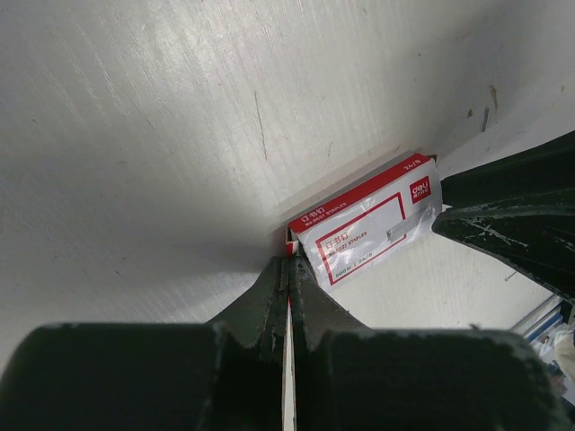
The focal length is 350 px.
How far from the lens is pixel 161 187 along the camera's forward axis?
0.371 ft

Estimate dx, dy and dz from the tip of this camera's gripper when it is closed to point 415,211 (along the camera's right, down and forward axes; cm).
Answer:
(5.6, -2.1, 0.4)

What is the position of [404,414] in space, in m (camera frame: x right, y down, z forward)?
(0.010, 0.016, 0.029)

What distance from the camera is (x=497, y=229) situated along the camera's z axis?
135 millimetres

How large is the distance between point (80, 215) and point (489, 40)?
0.174 m

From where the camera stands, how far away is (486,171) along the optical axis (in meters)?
0.147

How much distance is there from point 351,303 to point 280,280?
0.089 m

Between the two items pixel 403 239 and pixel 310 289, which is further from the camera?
pixel 403 239

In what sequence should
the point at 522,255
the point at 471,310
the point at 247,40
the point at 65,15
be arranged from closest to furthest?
the point at 65,15 → the point at 247,40 → the point at 522,255 → the point at 471,310

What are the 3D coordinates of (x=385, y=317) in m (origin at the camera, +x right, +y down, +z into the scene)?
(0.059, 0.059, 0.211)

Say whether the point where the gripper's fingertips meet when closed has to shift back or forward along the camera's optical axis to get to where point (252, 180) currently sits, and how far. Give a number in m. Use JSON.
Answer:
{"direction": "back", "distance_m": 0.022}

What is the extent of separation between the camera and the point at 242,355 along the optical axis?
4.2 centimetres

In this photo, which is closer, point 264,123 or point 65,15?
point 65,15

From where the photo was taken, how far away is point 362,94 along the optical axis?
0.435 feet

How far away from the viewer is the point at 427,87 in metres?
0.146

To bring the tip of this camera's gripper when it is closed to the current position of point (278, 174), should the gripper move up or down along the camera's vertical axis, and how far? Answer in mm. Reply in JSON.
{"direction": "up", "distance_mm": 35}

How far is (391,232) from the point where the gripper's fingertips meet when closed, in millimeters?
46

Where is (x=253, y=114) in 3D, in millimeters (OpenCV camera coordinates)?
(-11, -35, 117)

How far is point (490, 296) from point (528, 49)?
0.585 ft

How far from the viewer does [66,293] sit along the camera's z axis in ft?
0.374

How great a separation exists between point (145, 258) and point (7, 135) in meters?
0.053

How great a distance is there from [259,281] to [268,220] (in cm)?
3.5

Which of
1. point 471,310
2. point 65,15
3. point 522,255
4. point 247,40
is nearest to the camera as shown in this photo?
point 65,15

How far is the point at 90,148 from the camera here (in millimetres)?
99

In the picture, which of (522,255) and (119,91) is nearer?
(119,91)

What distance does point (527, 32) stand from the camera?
0.159m
